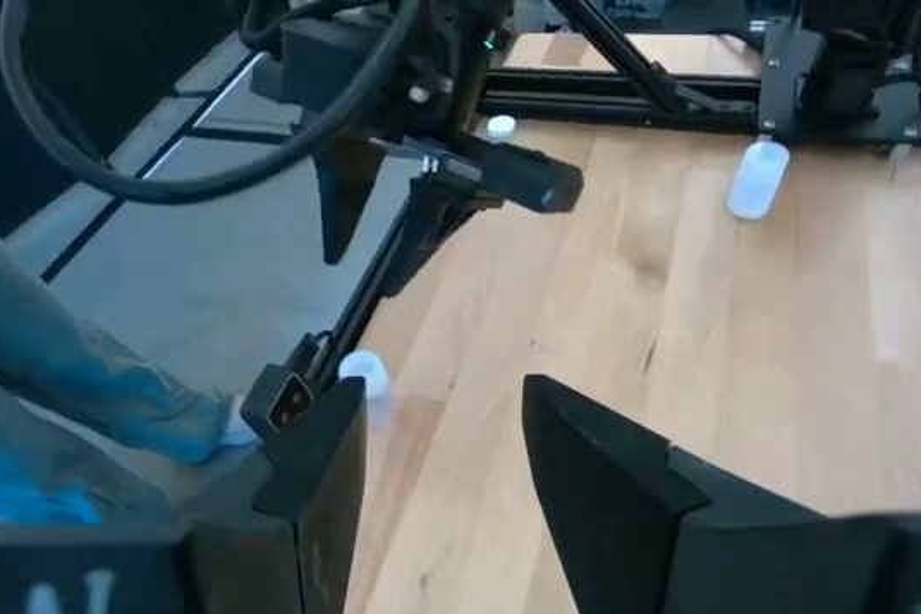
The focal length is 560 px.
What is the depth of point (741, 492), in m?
0.063
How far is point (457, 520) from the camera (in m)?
0.381
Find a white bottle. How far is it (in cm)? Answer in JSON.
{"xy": [765, 162], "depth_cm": 45.4}
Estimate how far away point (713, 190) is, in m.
0.520
